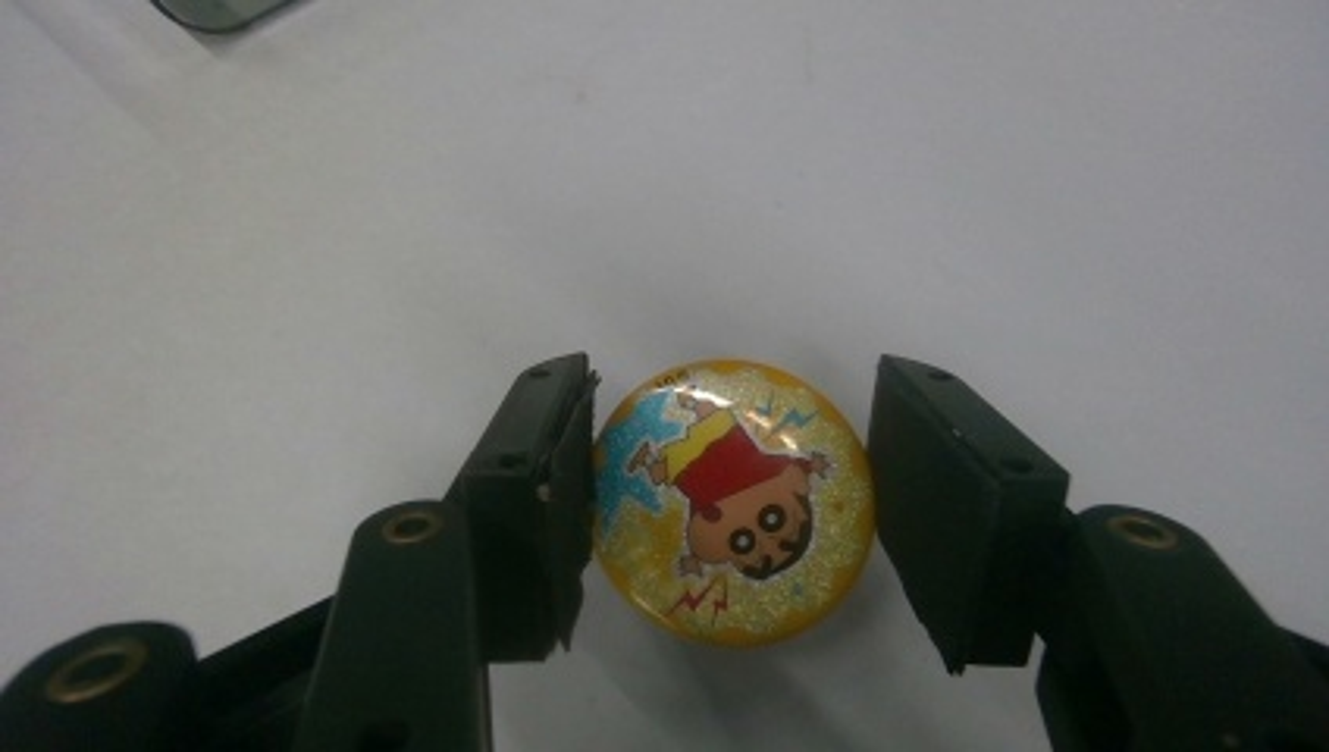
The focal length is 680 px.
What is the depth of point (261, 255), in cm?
14.7
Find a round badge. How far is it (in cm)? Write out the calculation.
Position in the image: (735, 531)
Edges: (735, 361), (735, 643)
Span in pixels = 643 - 361 = 282 px
Real span ~ 3.7 cm
Distance = focal length * real span / span in pixels = 680 * 3.7 / 282 = 8.9 cm
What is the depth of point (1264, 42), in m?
0.20
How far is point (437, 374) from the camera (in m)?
0.14
